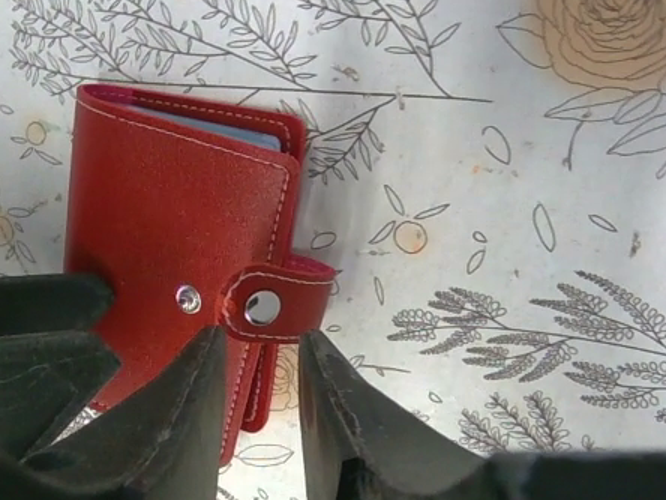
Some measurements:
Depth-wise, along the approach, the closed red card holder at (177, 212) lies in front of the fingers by 52 mm.
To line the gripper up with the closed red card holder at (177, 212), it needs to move 25 mm left.
